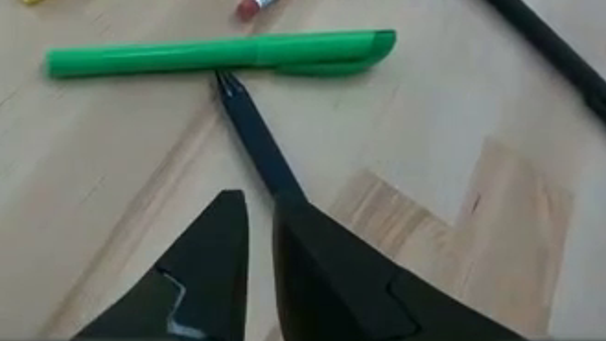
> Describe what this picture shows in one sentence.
A black two-fingered gripper is over a light wooden surface with a capped green pen, a dark pen and parts of a few other items on it.
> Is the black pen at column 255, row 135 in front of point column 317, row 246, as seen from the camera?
No
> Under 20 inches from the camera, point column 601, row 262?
Yes
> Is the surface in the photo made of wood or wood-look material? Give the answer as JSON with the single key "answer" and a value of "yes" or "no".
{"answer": "yes"}
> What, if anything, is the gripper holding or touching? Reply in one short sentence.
A dark pen lies at the gripper's fingers, but it isn't clear whether they are touching it.
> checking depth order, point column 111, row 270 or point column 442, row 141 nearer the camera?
point column 111, row 270
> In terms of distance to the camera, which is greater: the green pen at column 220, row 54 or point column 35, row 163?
green pen at column 220, row 54
